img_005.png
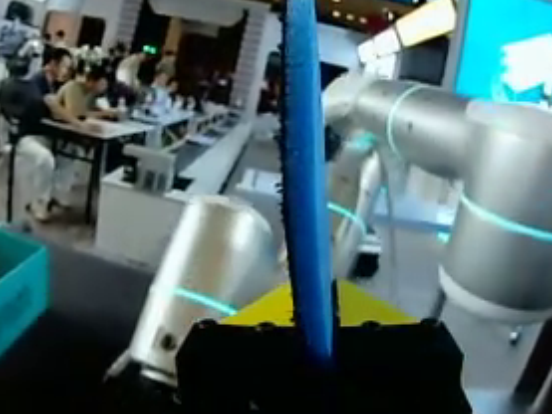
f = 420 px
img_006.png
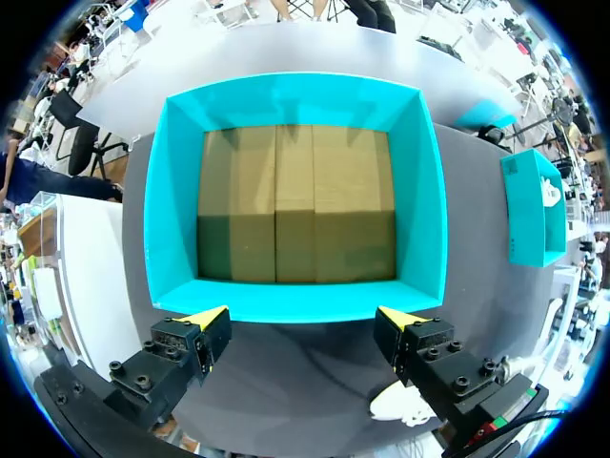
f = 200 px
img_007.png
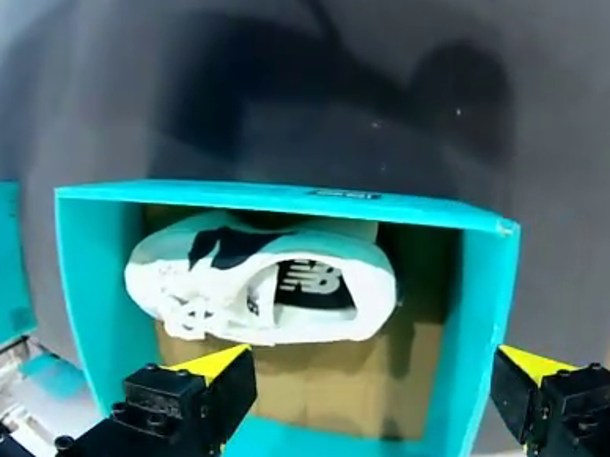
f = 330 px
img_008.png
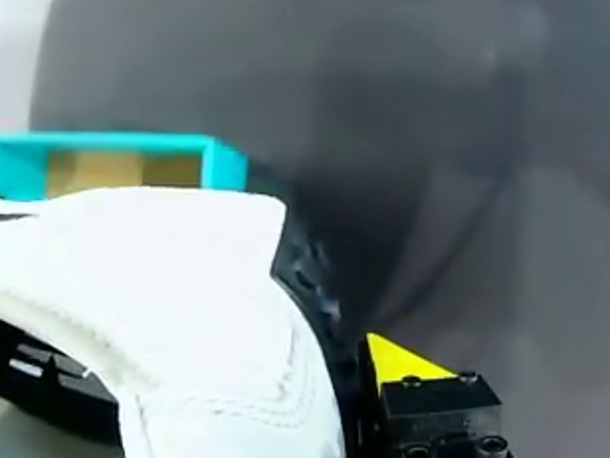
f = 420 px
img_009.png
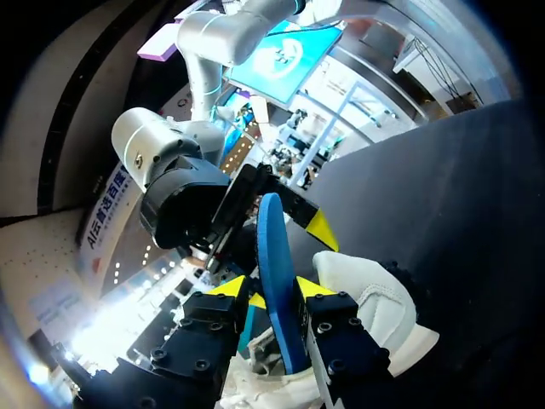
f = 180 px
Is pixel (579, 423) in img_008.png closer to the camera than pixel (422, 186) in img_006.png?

no

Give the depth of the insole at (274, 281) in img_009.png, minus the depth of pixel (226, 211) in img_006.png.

-0.24m

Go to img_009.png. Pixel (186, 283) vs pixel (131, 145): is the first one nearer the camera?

no

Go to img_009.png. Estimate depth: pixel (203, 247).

0.19m

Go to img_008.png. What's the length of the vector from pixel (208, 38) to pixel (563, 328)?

0.61m

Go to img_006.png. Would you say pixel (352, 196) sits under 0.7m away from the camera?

yes

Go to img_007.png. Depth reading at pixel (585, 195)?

0.26m

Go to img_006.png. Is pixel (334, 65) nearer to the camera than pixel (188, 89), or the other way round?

pixel (188, 89)

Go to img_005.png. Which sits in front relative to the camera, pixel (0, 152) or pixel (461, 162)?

pixel (461, 162)

